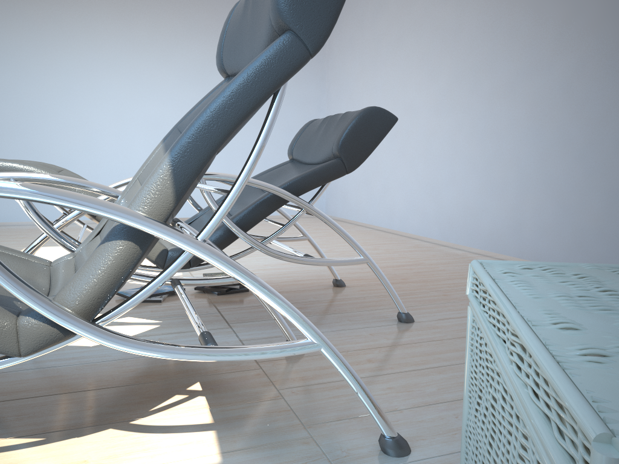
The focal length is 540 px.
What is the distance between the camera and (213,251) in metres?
1.09

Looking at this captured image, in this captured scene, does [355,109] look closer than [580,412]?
No

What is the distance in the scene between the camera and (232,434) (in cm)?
139

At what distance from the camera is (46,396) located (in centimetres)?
161

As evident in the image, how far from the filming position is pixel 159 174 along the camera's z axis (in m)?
1.10

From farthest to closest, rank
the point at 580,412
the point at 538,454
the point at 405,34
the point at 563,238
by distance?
the point at 405,34 → the point at 563,238 → the point at 538,454 → the point at 580,412

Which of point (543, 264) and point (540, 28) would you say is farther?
point (540, 28)

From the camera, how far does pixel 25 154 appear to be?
6.12 m

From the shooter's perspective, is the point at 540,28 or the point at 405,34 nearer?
the point at 540,28

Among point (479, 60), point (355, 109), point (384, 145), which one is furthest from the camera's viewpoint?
point (355, 109)

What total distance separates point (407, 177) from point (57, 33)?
4268 mm

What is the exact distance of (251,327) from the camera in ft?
7.63

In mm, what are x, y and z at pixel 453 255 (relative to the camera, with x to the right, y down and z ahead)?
(1143, 189, 4251)

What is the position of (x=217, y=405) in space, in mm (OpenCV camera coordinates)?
(-268, 505, 1558)

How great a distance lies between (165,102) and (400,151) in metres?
3.01

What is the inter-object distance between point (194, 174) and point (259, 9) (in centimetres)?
52

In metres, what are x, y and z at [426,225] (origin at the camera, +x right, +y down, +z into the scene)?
(1.10, -0.06, 5.05)

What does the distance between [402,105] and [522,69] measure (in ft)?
5.50

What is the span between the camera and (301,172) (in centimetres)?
248

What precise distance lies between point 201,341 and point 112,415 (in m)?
0.50

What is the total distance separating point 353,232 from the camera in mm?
5696

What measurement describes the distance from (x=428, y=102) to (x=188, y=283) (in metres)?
3.71

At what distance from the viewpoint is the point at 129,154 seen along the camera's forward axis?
650 cm
